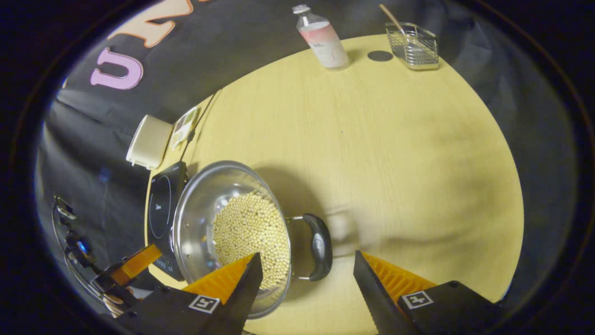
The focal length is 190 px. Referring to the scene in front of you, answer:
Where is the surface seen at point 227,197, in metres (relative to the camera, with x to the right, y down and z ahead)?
(-0.128, 0.060, 0.307)

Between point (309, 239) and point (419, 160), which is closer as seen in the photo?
point (419, 160)

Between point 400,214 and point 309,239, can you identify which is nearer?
point 400,214

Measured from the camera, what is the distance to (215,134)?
445 millimetres

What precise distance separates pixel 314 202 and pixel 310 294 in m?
0.154

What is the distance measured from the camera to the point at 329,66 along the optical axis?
314mm

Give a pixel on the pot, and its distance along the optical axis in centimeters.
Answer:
(226, 231), 29.5 centimeters

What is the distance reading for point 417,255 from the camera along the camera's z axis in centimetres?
15.6

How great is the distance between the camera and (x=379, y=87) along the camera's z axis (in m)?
0.263

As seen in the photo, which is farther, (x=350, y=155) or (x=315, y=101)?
(x=315, y=101)

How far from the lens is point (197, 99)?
1.893 feet

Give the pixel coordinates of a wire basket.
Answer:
[413,46]

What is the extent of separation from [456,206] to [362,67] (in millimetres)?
326

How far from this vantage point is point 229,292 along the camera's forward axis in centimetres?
7.6

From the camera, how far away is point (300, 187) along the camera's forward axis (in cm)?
26.6

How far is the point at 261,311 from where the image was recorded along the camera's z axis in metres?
0.146

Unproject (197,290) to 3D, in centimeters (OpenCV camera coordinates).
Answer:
(-6.2, 8.1, 7.1)

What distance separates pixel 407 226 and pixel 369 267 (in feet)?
0.360

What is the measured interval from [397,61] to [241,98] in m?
0.399
